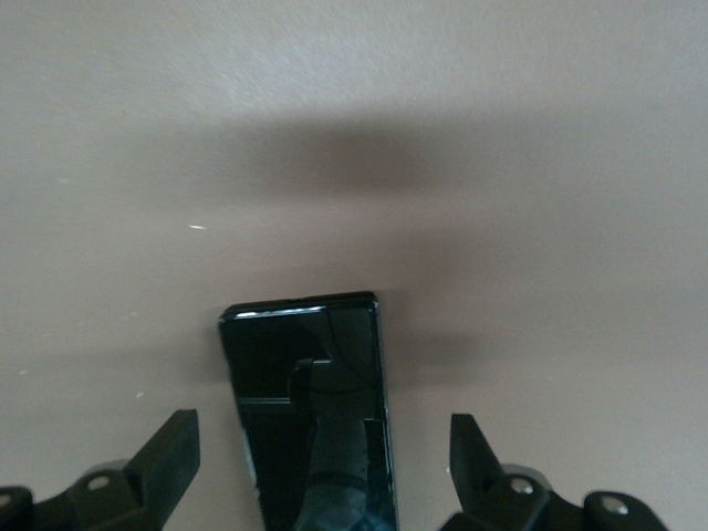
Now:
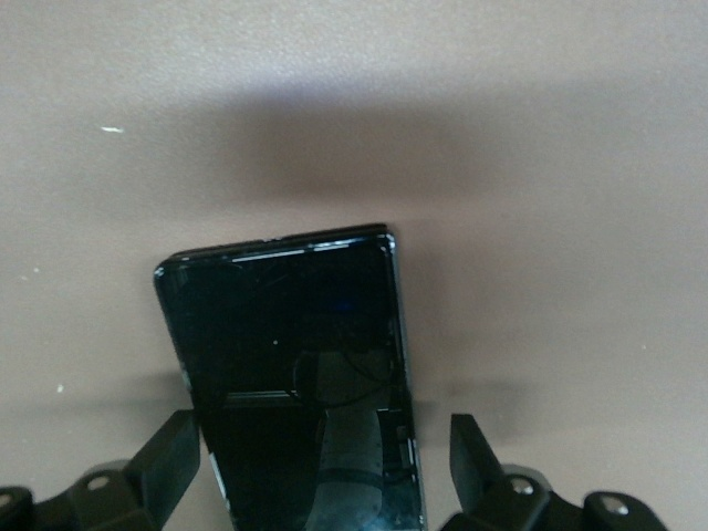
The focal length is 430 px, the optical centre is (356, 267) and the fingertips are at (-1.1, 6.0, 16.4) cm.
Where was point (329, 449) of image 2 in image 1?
[318, 454]
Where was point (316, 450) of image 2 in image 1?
[307, 455]
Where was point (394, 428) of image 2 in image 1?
[379, 436]
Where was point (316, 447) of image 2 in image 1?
[307, 452]
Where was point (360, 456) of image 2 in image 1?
[346, 461]
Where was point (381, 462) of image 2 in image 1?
[366, 468]
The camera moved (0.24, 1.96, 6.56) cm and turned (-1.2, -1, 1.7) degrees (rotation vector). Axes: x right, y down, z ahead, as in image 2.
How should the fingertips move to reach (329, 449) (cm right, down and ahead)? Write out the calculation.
Match in image 1: (318, 454)
Lens distortion: small
With the camera's turn undone = (318, 454) rotated by (1.2, 1, -1.7) degrees = (331, 444)
Shift in y = 444 − 449 = -5 px, too small to triangulate
Estimated depth ≈ 14.6 cm
Right of the camera = (x − centre x) × depth / focal length = (329 − 356) × 14.6 / 430 = -0.9 cm
Down from the camera = (y − centre y) × depth / focal length = (449 − 267) × 14.6 / 430 = 6.2 cm
Offset = (right, down, depth) − fingertips = (-0.9, 6.2, 14.6) − (-1.1, 6.0, 16.4) = (0.2, 0.2, -1.8) cm
Between the fingers? yes
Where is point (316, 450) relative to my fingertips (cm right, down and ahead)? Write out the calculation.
Match in image 1: (307, 455)
Lens distortion: small
With the camera's turn undone = (307, 455) rotated by (1.2, 1, -1.7) degrees = (320, 445)
Shift in y = 445 − 450 = -5 px, too small to triangulate
Estimated depth ≈ 14.6 cm
Right of the camera = (x − centre x) × depth / focal length = (316 − 356) × 14.6 / 430 = -1.4 cm
Down from the camera = (y − centre y) × depth / focal length = (450 − 267) × 14.6 / 430 = 6.2 cm
Offset = (right, down, depth) − fingertips = (-1.4, 6.2, 14.6) − (-1.1, 6.0, 16.4) = (-0.3, 0.2, -1.8) cm
Between the fingers? yes
